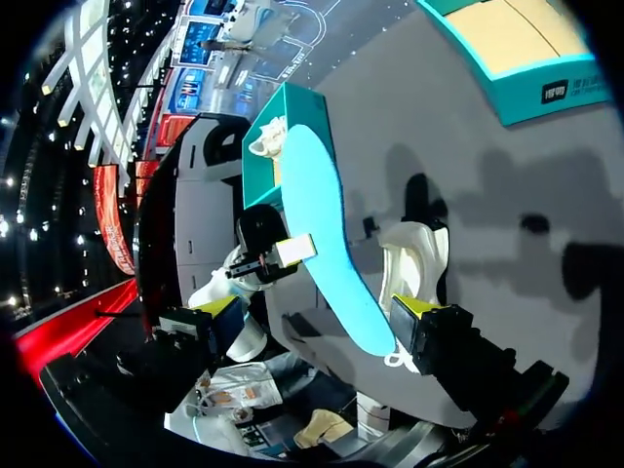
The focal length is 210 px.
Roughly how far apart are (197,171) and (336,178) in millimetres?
2744

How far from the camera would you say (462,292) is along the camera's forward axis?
275mm

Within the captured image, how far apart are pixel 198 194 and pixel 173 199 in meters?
0.356

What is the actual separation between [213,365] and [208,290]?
1.133 ft

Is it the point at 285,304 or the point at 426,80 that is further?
the point at 285,304

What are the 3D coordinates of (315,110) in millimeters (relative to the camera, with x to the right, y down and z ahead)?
(-3, -317, 514)

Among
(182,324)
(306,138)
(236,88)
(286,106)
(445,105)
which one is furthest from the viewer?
(236,88)

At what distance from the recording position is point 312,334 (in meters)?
0.652

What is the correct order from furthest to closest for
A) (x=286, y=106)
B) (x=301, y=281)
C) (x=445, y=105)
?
(x=301, y=281) > (x=286, y=106) > (x=445, y=105)

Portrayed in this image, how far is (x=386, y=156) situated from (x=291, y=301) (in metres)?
0.628

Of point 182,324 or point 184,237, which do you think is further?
point 184,237

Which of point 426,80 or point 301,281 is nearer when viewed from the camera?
point 426,80

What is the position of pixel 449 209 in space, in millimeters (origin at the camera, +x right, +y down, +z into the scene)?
(227, -26, 298)

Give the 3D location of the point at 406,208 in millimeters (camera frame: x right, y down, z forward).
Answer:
(173, -32, 372)

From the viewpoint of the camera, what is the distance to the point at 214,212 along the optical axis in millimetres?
2426

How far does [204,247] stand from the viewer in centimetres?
228.9

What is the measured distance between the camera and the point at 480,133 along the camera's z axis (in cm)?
23.4

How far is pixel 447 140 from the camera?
288mm

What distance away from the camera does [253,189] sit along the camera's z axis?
761 mm

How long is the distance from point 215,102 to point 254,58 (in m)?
1.918

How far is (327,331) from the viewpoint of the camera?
586 millimetres

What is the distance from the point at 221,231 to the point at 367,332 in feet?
8.529

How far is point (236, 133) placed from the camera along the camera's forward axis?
8.818 feet
